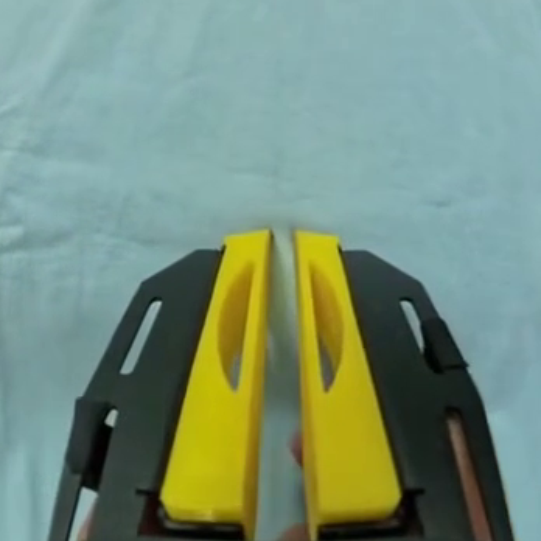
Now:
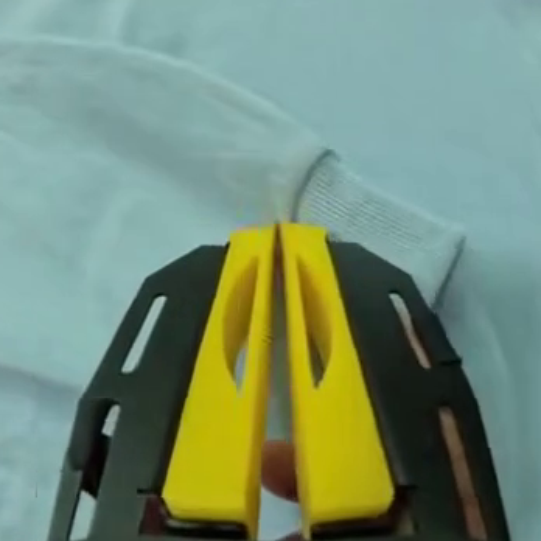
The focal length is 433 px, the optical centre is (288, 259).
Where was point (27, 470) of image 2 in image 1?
[10, 146]
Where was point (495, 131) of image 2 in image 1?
out of view
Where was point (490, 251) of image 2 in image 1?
out of view
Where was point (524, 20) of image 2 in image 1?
out of view
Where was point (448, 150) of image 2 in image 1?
out of view
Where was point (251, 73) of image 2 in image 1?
out of view
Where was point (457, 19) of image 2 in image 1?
out of view
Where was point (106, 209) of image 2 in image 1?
out of view
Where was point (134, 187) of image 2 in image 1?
out of view
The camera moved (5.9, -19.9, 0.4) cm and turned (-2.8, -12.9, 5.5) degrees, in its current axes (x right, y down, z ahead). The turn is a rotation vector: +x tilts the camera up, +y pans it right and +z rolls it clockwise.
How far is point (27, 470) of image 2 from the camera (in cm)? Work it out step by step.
In image 1: (10, 146)
Lens distortion: too large to triangulate
Depth by eye ≈ 23.3 cm
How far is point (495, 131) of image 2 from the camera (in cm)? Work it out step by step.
In image 1: out of view, so can't triangulate
Depth by eye ≈ 20.0 cm
